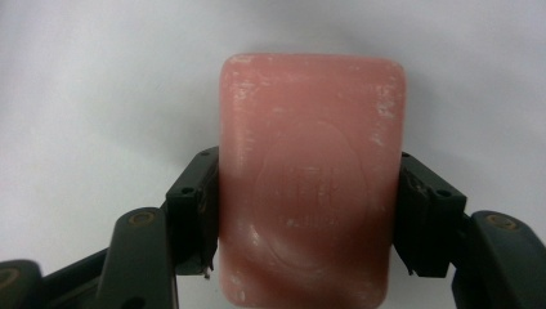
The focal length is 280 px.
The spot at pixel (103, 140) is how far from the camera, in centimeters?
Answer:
About 11 centimeters
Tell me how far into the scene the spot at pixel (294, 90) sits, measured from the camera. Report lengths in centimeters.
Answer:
About 7 centimeters
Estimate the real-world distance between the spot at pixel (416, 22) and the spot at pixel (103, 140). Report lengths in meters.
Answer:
About 0.13 meters
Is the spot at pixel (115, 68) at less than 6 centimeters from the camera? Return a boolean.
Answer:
False
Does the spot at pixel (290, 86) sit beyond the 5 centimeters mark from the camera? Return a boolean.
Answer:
True
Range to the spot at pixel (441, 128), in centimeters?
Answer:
About 11 centimeters
